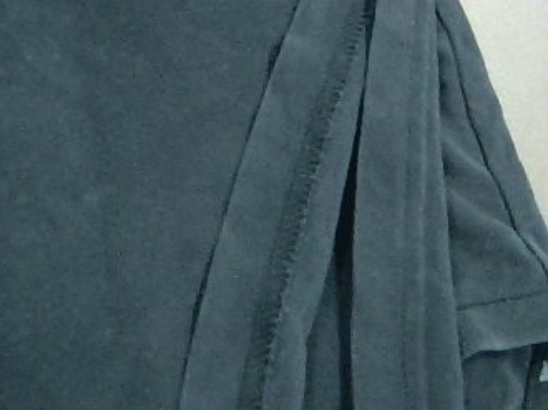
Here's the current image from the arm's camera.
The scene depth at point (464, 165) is 26.0 centimeters.
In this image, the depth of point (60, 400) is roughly 17.4 centimeters.
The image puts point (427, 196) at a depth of 23.8 centimeters.
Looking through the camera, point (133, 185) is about 20.3 centimeters away.
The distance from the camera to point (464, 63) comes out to 26.9 centimeters.
